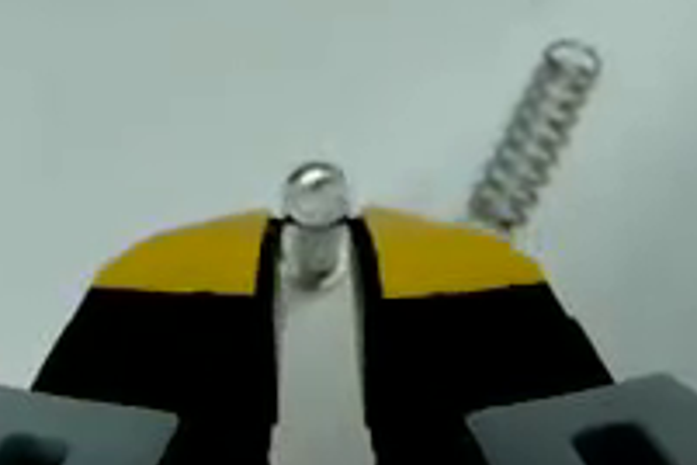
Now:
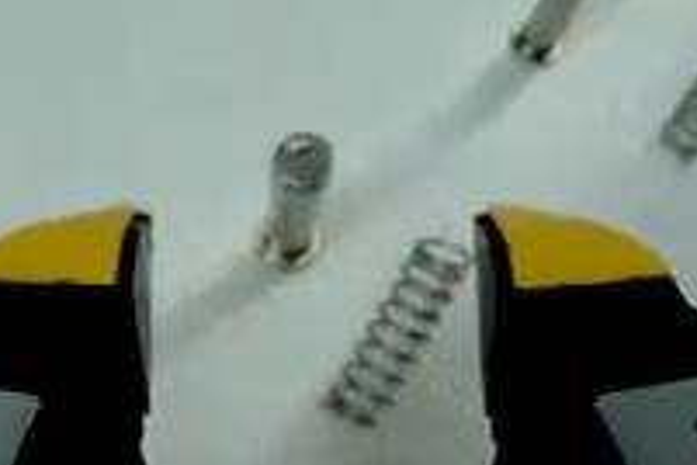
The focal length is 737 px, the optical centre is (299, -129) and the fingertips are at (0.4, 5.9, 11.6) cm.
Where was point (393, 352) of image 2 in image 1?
[521, 177]
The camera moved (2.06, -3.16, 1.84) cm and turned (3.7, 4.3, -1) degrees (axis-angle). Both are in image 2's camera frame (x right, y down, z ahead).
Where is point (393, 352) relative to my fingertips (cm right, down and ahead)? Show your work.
Match in image 1: (521, 177)
Lens distortion: too large to triangulate
Depth ≈ 15.0 cm
Right of the camera ≈ 2.3 cm
Down from the camera ≈ 11.6 cm
Offset = (right, down, depth) - fingertips = (2.3, 11.6, 15.0) - (0.4, 5.9, 11.6) = (1.9, 5.7, 3.4) cm
Would closing now pinch that exact spot? no
